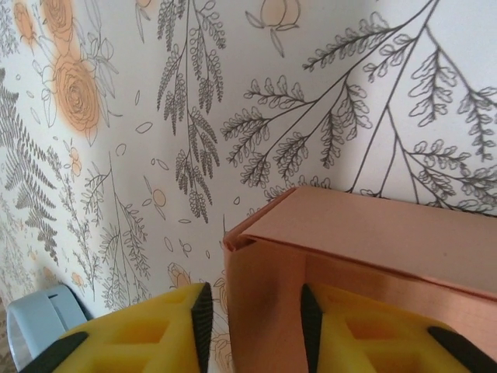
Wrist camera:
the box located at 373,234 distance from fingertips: 4 cm
